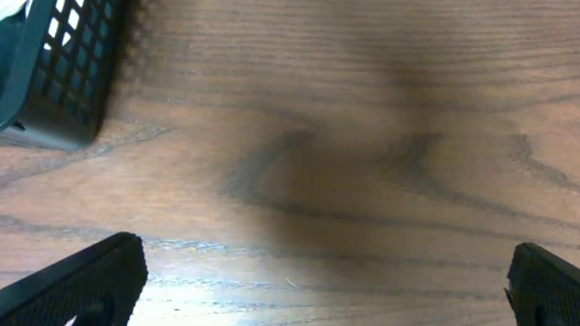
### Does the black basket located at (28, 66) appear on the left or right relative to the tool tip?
Going by the photo, left.

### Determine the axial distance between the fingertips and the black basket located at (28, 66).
Around 7.2 cm forward.

